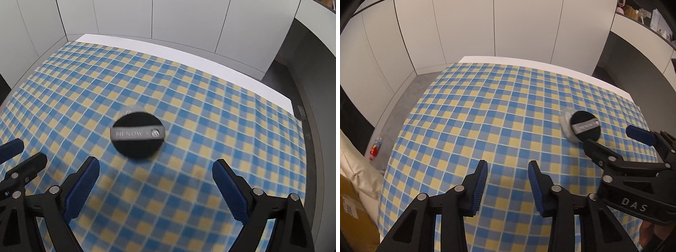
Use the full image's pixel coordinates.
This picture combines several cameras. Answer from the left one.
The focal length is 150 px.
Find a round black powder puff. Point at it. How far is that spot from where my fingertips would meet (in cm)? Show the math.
Where the fingertips would meet: at (155, 158), depth ≈ 12.9 cm
Round black powder puff: at (138, 134), depth ≈ 14.6 cm
Forward = object depth − fingertip depth = 14.6 − 12.9 = 1.7 cm
Right of the fingertips ≈ -1.6 cm
Down from the fingertips ≈ -2.0 cm
Distance = √(forward² + right² + down²) = √(1.7² + (-1.6)² + (-2.0)²) = 3.1 cm
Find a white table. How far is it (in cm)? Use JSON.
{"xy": [202, 62], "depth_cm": 26.4}
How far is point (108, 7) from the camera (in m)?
0.834
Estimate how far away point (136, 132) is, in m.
0.147
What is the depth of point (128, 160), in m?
0.162
